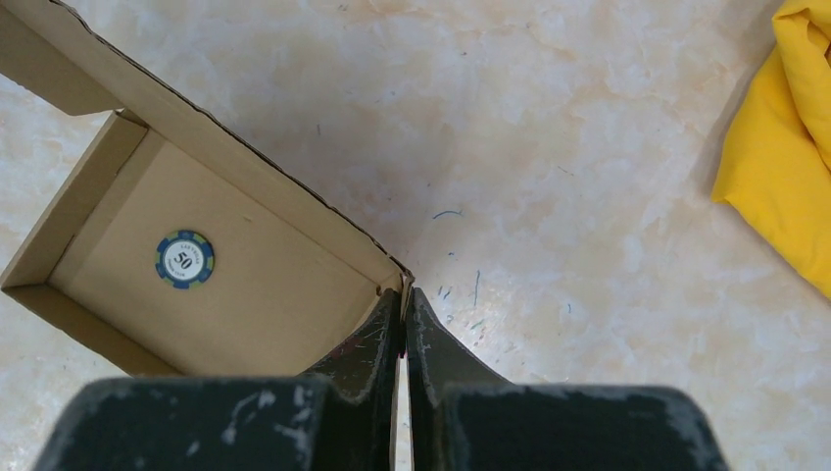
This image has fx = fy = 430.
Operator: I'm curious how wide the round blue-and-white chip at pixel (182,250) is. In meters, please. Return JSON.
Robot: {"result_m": 0.040}
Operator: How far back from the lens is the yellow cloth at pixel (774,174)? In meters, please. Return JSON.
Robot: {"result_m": 0.254}
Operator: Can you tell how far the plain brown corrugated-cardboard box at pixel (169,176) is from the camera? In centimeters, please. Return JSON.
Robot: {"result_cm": 28.3}
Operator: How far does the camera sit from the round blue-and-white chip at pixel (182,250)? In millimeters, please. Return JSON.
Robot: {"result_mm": 285}
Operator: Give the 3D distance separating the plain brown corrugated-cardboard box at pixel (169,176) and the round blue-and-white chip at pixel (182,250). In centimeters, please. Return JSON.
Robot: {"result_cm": 5.1}
